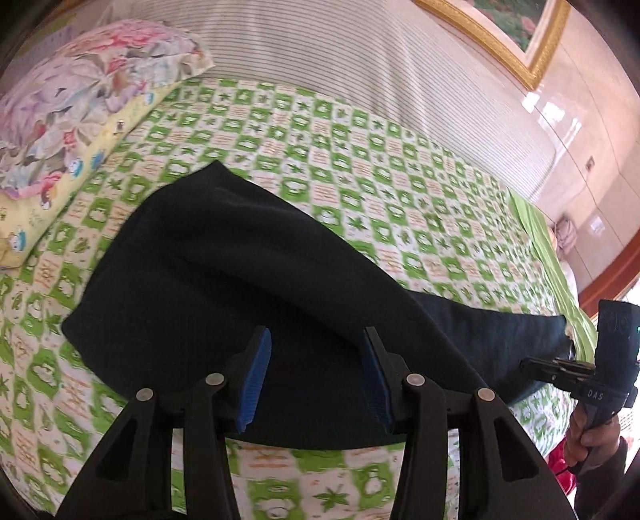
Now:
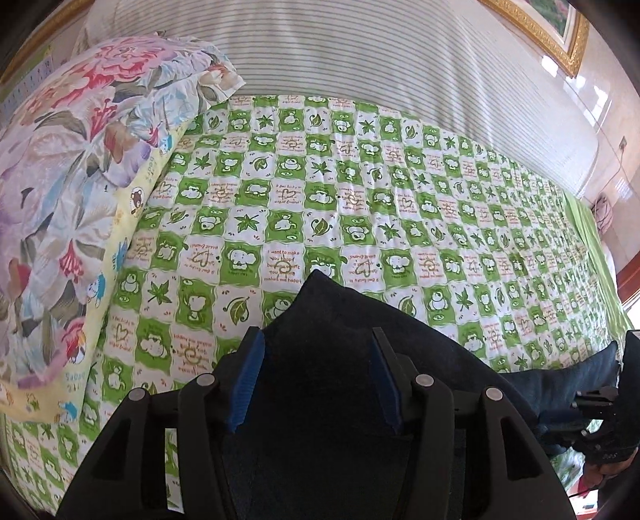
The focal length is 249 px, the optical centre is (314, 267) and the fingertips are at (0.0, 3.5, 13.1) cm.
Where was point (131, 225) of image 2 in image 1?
[111, 143]
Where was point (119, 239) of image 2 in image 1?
[100, 146]
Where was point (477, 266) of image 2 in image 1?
[380, 208]
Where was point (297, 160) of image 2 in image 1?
[239, 122]
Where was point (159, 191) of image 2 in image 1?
[135, 132]
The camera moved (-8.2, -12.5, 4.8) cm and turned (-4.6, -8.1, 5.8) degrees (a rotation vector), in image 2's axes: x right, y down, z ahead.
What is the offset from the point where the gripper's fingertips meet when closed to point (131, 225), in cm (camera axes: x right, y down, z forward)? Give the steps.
Match in image 1: (111, 143)
Lens distortion: too large to triangulate
Depth ≈ 21.1 cm
Right of the camera ≈ -19.7 cm
Down from the camera ≈ -4.6 cm
Offset = (right, down, depth) - fingertips = (-19.7, -4.6, 21.1) - (0.0, 3.5, 13.1) = (-19.7, -8.1, 8.0) cm
Would closing now pinch that exact spot? no
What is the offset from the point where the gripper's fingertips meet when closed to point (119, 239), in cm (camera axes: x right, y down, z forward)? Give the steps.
Match in image 1: (100, 146)
Lens distortion: too large to triangulate
Depth ≈ 20.0 cm
Right of the camera ≈ -20.5 cm
Down from the camera ≈ -3.0 cm
Offset = (right, down, depth) - fingertips = (-20.5, -3.0, 20.0) - (0.0, 3.5, 13.1) = (-20.5, -6.5, 6.9) cm
Would closing now pinch that exact spot? no
